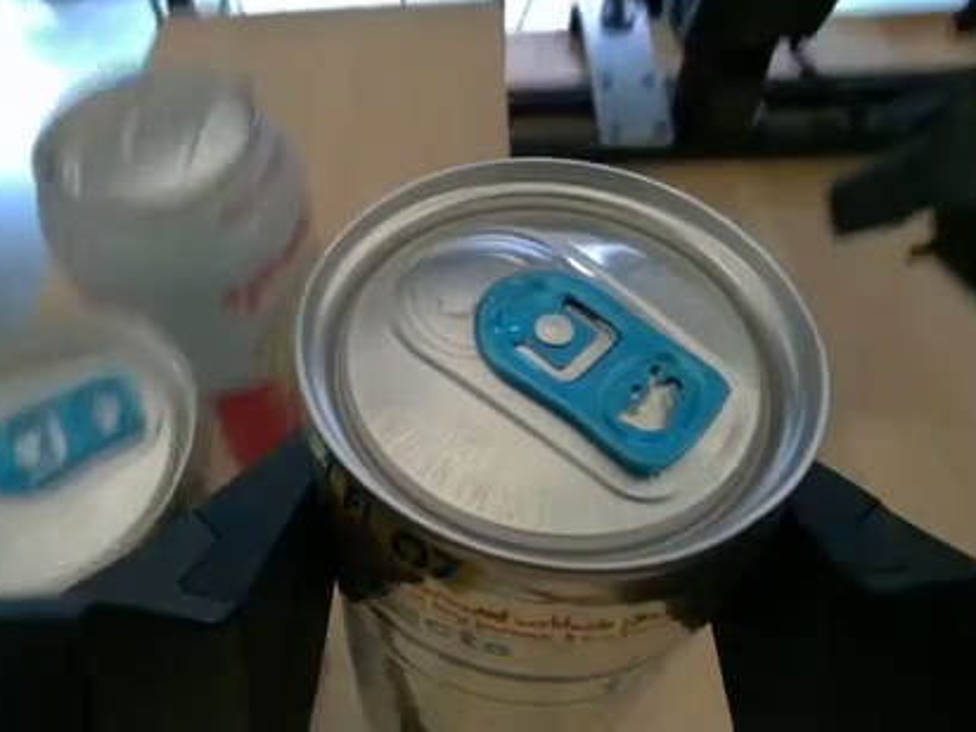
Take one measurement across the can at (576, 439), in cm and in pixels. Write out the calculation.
Physical size ≈ 5.2 cm
Endpoints: (324, 487), (827, 392)
Size in the image = √((827 − 324)² + (487 − 392)²) = 512 px
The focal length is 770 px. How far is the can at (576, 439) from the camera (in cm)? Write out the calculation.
Depth = focal length × physical size ÷ size in the image = 770 × 5.2 ÷ 512 = 7.8 cm
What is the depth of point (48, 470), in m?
0.105
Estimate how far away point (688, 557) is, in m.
0.068
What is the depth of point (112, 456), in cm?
10.7
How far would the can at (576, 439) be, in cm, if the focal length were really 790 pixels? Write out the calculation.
Depth = focal length × physical size ÷ size in the image = 790 × 5.2 ÷ 512 = 8.0 cm
